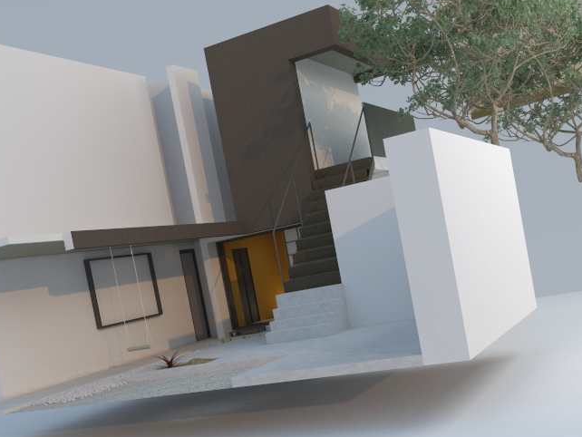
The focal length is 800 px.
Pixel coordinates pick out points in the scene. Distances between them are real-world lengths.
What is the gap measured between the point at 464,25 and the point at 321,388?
6.19m

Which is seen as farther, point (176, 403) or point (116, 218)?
point (116, 218)

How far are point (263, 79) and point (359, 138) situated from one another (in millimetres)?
3363

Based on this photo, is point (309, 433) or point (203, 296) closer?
point (309, 433)

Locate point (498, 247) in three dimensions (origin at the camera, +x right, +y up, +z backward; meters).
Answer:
(2.58, -0.37, -10.04)

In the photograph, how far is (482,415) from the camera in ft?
26.9

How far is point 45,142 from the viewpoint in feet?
46.9

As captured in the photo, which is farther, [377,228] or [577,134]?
[577,134]

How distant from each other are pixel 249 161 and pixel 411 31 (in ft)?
14.6

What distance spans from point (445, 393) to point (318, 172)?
6.71 metres

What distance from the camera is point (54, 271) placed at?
13.8 meters

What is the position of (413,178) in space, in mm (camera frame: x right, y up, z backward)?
(1237, 400, -8178)

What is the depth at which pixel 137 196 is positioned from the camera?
53.8ft

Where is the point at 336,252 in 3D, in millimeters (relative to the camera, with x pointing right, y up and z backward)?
(736, -549, -12912)

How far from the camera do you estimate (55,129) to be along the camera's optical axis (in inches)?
576

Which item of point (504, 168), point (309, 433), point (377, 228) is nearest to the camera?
point (309, 433)

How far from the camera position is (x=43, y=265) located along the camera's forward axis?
1357 cm

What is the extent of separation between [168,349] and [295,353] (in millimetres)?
6240

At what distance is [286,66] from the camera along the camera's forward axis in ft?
51.1

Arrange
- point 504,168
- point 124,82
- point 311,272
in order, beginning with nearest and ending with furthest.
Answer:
point 504,168 → point 311,272 → point 124,82

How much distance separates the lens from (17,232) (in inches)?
521

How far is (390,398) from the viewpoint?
10.1 meters

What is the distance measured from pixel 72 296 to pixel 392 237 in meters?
5.75
